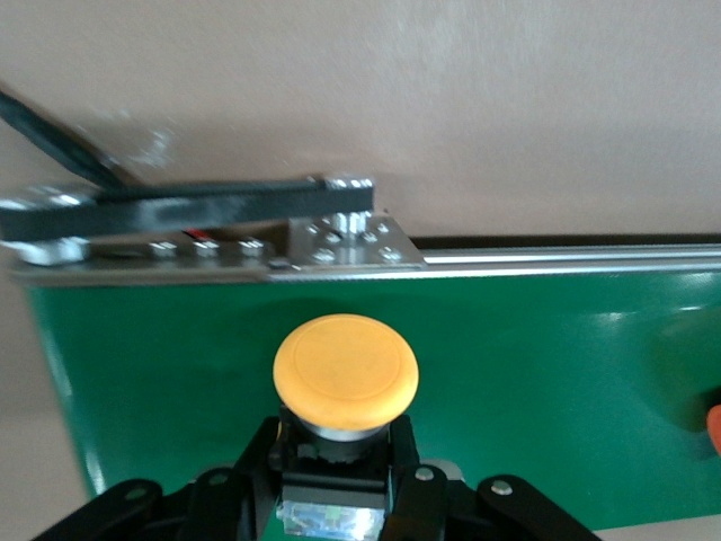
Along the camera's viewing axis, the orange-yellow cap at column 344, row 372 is 4.8 inches out.
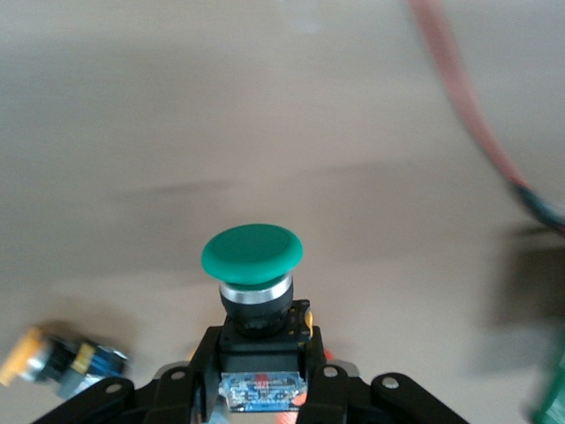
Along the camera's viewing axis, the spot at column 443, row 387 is 14.2 inches out.
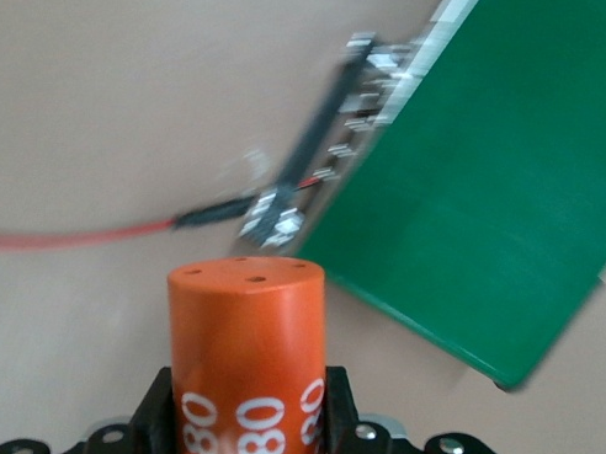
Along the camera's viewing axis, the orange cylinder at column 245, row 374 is 4.6 inches out.
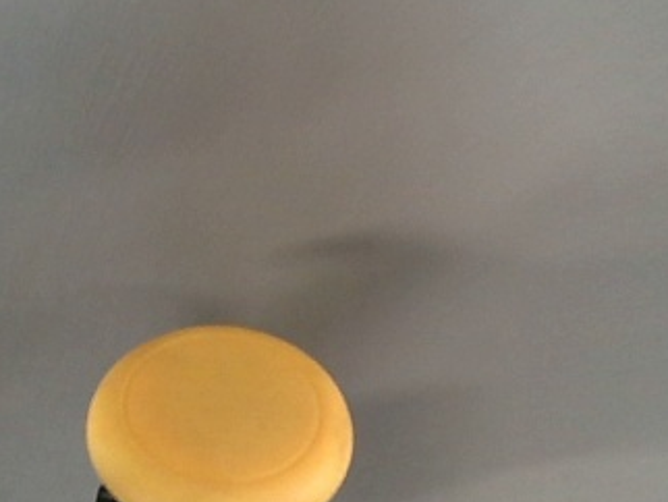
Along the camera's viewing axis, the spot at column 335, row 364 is 6.8 inches out.
